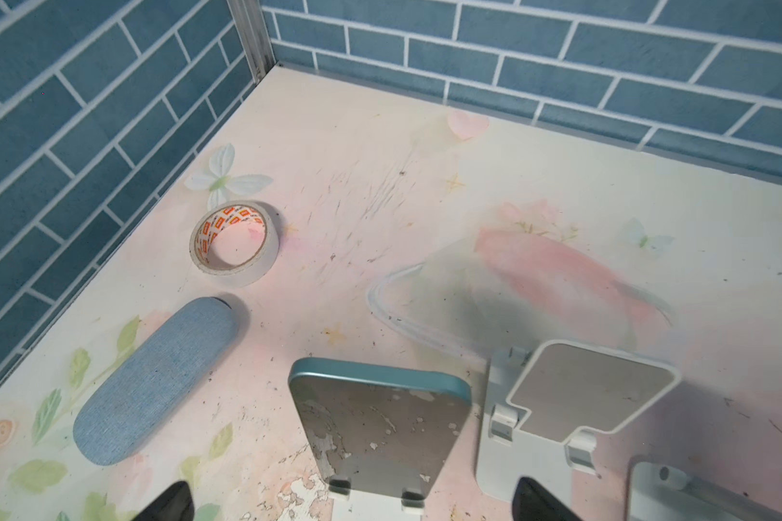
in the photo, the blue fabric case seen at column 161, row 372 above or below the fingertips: Above.
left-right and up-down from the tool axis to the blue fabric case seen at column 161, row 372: 16.6 centimetres to the left and 9.1 centimetres down.
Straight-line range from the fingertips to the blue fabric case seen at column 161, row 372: 25.8 centimetres.
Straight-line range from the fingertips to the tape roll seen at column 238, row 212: 34.9 centimetres.
